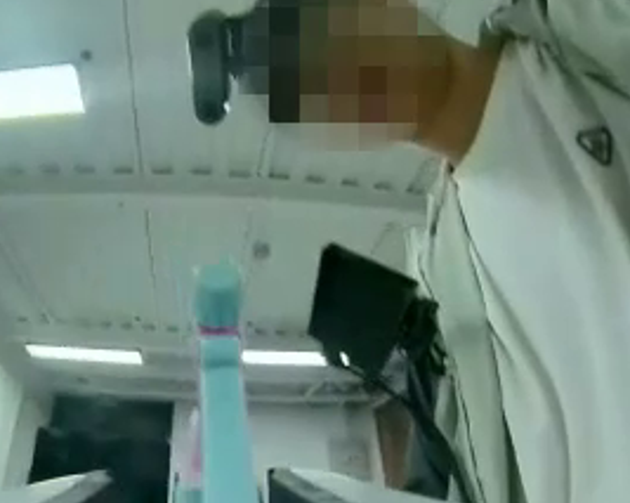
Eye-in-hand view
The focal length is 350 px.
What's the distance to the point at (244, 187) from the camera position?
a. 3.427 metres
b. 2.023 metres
b.
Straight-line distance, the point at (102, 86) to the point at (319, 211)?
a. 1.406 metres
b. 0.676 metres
a.
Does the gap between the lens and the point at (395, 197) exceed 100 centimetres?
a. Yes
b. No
a.
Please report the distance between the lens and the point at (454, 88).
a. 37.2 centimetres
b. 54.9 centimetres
a.
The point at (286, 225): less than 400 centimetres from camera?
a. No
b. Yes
b.
